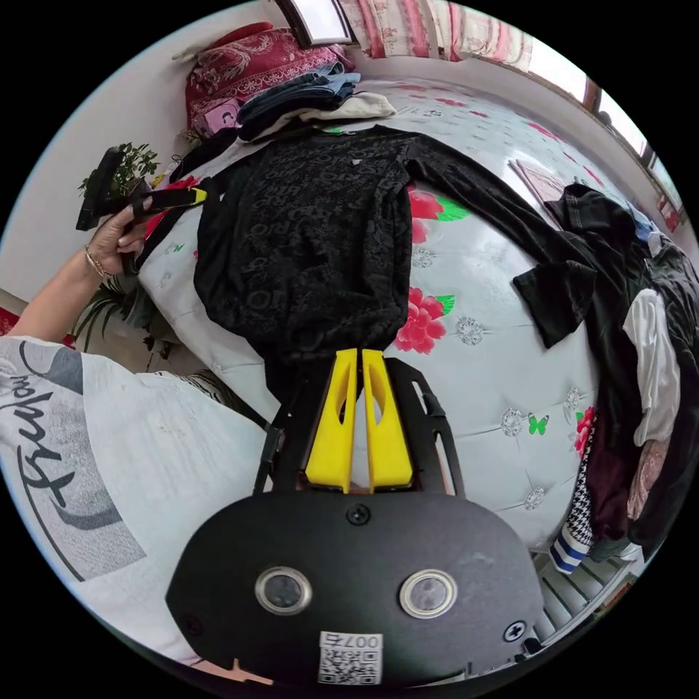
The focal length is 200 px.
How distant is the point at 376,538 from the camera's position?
38mm

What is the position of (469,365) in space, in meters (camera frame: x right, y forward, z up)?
(0.137, 0.213, -0.010)

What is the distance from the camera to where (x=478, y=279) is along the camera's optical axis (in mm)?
230

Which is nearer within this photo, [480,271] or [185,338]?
[480,271]

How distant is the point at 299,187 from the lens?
12.44 inches

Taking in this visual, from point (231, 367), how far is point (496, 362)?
34.8 cm

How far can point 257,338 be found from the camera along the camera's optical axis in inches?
9.89

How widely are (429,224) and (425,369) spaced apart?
21.8cm

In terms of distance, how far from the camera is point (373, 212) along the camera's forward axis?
0.835ft

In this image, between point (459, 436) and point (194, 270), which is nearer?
point (459, 436)

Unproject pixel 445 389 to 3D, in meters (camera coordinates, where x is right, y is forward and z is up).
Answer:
(0.107, 0.212, -0.036)

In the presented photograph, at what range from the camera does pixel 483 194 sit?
0.24 meters

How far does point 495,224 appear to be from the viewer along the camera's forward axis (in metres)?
0.24

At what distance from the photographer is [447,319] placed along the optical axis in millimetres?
228

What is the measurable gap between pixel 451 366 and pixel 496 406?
0.242 ft

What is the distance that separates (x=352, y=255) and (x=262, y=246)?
0.526 ft

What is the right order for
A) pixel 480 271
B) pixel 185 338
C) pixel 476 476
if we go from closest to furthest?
pixel 476 476, pixel 480 271, pixel 185 338

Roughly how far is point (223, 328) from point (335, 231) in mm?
221

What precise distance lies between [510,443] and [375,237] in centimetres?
31.6

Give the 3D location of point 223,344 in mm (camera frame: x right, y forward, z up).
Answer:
(-189, 271, 19)

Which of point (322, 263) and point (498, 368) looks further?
point (322, 263)

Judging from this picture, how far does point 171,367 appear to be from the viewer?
4.003 feet

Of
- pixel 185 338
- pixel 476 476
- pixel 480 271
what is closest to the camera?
pixel 476 476
